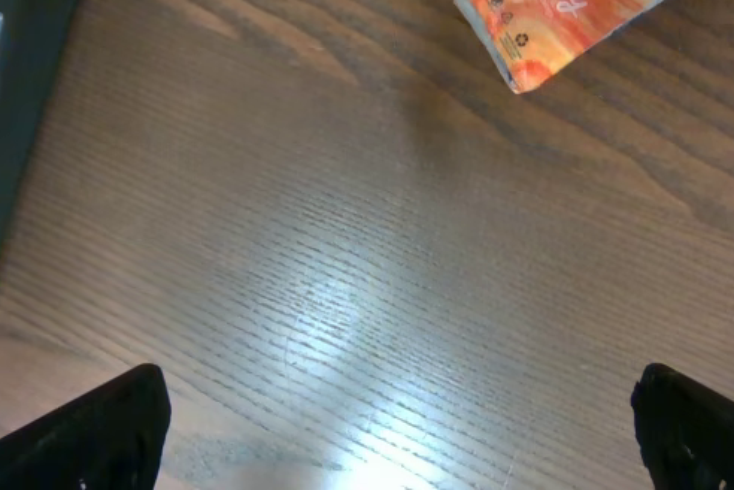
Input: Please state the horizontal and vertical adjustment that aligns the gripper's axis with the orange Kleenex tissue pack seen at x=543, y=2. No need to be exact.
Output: right by 5cm and up by 7cm
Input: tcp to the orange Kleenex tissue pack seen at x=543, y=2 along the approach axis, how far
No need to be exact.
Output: 12cm
